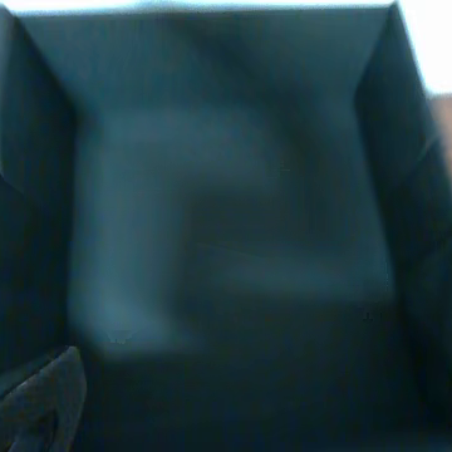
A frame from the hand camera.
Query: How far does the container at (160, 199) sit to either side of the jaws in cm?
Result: 6.3 cm to the left
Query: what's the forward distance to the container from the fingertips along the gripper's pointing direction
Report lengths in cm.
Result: 15.1 cm
